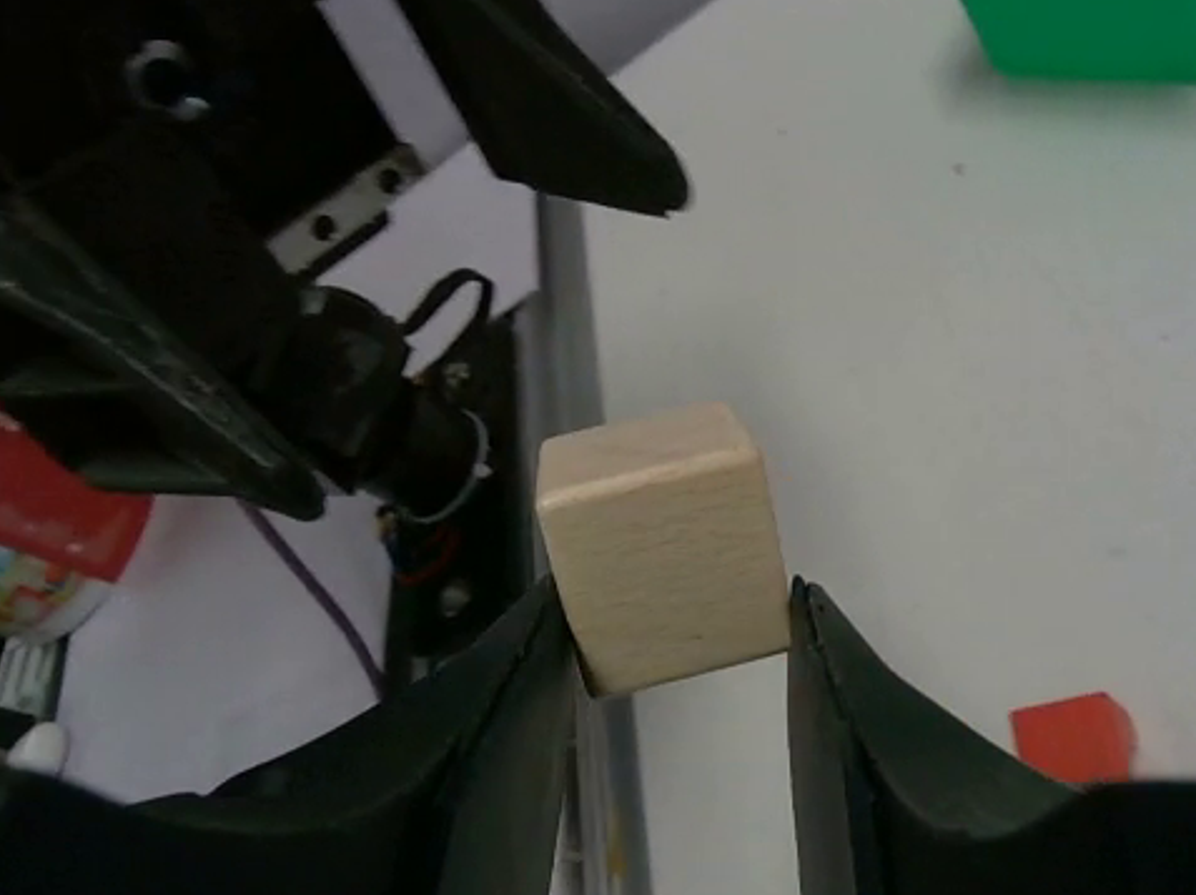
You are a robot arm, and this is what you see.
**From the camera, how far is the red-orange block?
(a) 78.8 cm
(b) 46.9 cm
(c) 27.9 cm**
(c)

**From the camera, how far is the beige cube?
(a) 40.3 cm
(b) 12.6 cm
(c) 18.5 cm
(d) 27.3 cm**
(b)

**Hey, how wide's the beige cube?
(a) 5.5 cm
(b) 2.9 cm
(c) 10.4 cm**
(b)

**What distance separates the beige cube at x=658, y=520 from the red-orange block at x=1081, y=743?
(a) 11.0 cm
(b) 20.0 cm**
(b)

